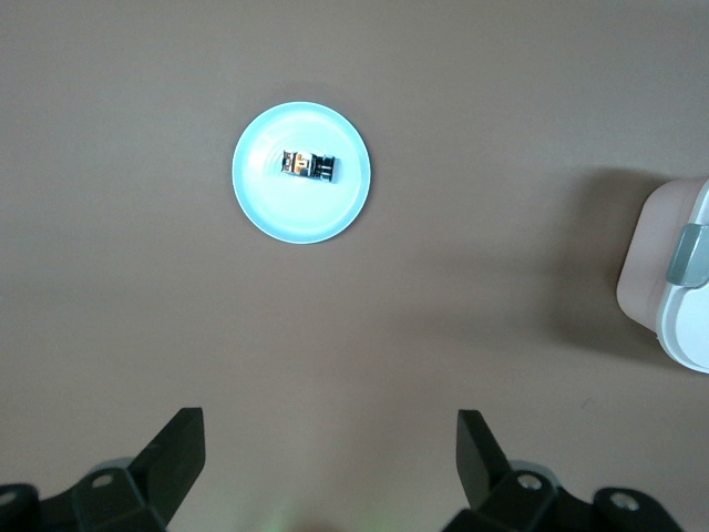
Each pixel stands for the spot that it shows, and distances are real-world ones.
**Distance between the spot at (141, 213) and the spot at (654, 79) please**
71.6 centimeters or so.

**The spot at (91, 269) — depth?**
Roughly 62.2 centimeters from the viewpoint.

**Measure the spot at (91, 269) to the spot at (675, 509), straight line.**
95.8 centimeters

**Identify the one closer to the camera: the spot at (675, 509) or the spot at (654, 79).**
I'd say the spot at (654, 79).

